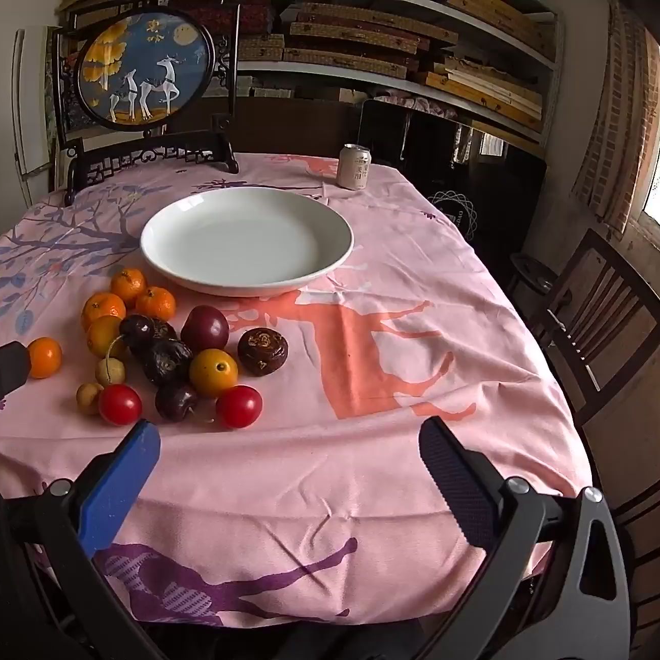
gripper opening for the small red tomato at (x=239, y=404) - 32 millimetres
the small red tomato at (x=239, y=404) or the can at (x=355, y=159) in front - The small red tomato
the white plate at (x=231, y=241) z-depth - 379 millimetres
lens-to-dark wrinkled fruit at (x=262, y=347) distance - 244 millimetres
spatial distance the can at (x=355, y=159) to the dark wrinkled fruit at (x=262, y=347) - 484 millimetres
